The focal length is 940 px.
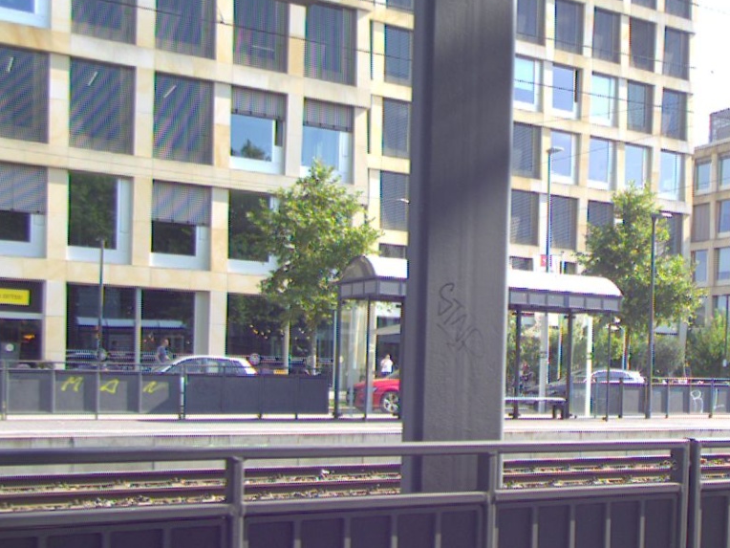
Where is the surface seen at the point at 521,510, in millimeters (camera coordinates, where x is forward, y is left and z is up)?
(6384, -1091, -1580)

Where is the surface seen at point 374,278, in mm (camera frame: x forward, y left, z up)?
(16974, -186, -87)

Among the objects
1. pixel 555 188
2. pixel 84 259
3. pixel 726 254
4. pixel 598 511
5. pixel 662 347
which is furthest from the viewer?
pixel 726 254

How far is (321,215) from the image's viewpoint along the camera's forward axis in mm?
29659

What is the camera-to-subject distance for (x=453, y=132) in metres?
2.67

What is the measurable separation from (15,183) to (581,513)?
30.7m

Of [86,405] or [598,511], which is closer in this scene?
[598,511]

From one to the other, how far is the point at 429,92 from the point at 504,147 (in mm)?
259

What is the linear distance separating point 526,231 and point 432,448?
2091 inches

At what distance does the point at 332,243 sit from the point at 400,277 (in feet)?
88.6

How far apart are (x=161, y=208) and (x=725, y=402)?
21529 mm

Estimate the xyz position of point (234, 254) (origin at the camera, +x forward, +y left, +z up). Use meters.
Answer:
(36.70, 4.82, 0.64)

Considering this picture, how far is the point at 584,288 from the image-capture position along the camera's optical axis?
18.7 m

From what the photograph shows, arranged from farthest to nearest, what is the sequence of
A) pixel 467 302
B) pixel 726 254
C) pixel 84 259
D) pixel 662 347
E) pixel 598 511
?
1. pixel 726 254
2. pixel 662 347
3. pixel 84 259
4. pixel 598 511
5. pixel 467 302

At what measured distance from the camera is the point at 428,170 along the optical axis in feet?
8.59

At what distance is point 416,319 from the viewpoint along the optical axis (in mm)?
2598

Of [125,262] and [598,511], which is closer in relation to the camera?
[598,511]

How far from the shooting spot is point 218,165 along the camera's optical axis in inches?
1431

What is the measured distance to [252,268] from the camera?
120 feet

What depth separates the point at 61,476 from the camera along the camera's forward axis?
11.5 meters

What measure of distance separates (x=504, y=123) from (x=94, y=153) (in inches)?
1310

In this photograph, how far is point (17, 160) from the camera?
111 feet

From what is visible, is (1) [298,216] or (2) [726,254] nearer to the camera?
(1) [298,216]
